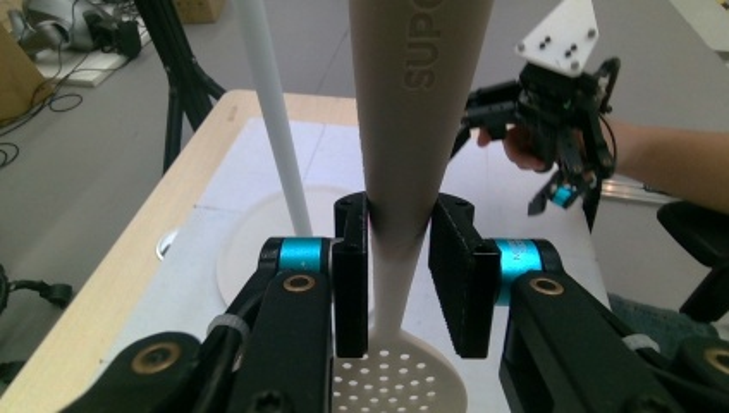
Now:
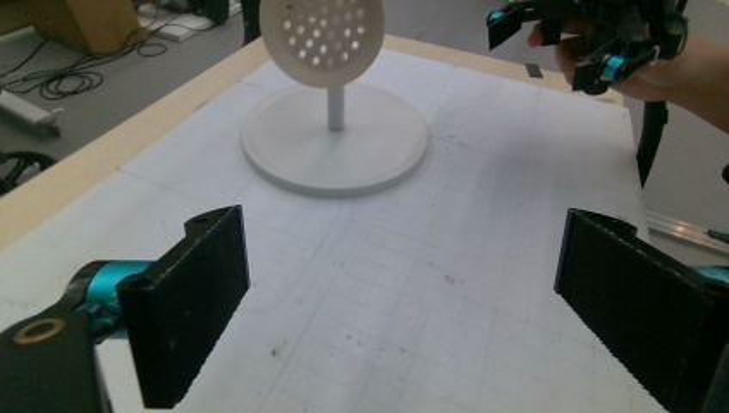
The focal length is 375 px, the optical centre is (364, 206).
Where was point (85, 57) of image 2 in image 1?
out of view
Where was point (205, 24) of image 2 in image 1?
[118, 62]
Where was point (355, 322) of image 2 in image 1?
out of view
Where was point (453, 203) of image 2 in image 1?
[435, 313]
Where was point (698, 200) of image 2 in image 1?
hidden
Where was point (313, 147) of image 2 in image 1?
hidden
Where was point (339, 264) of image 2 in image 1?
out of view
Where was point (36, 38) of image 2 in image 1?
out of view
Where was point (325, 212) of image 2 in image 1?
hidden
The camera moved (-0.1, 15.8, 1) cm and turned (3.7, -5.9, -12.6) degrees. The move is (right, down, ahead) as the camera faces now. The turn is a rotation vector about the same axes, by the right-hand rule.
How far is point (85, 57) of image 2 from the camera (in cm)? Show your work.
Same point in image 1: out of view, so can't triangulate
Depth ≈ 180.1 cm
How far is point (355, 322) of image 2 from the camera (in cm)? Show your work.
Same point in image 1: out of view, so can't triangulate
Depth ≈ 27.6 cm
